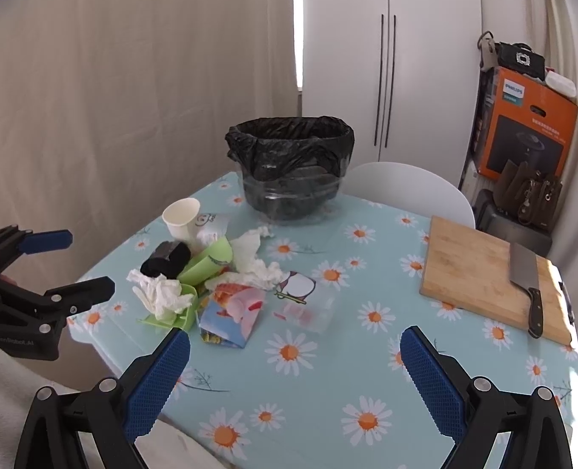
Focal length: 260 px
the white chair at column 411, row 190 distance to camera ... 63.6 cm
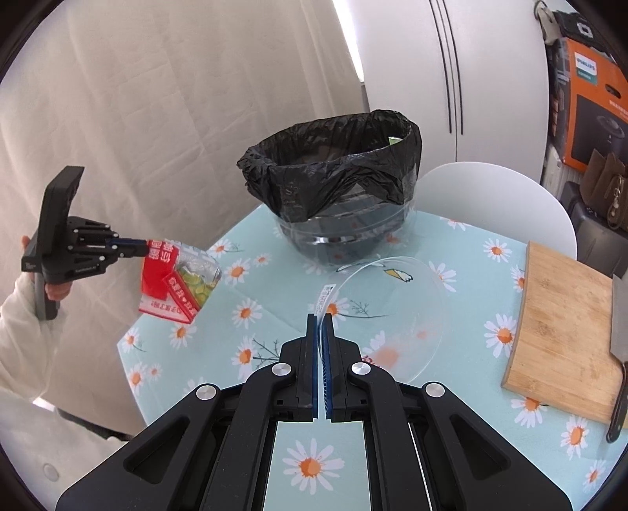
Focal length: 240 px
pixel column 255, row 70 distance to camera ... 62.3 cm
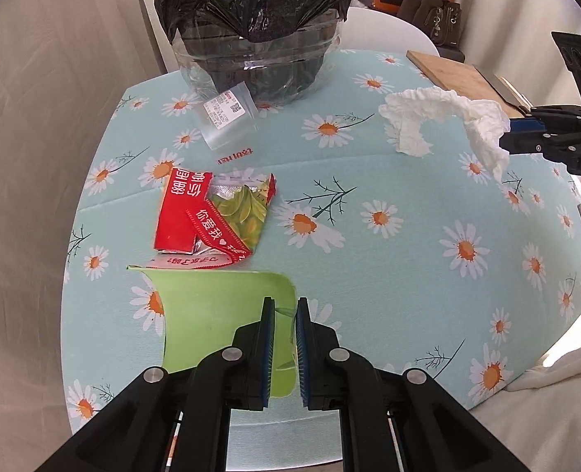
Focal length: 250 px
the daisy-print tablecloth at column 407, row 263 distance to camera ... 21.5 cm
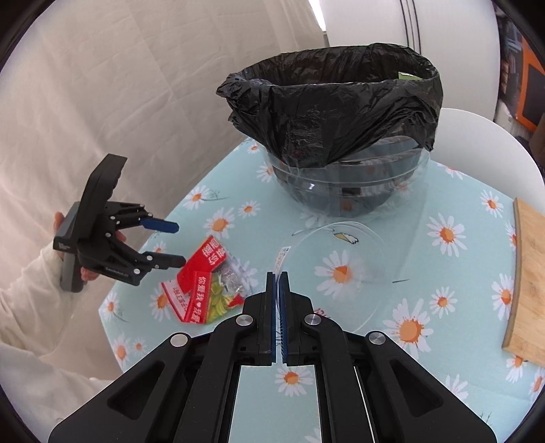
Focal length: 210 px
the wrapper at column 200, row 283 distance to camera ... 26.5 cm
